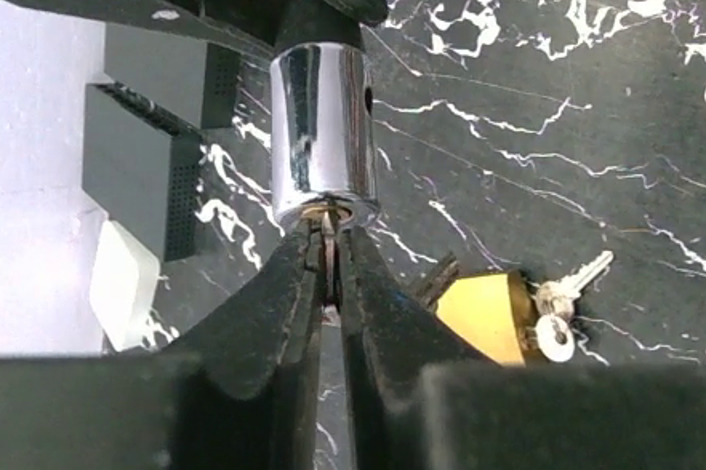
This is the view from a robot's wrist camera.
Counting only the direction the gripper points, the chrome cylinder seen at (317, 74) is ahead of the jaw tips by 0.032m.
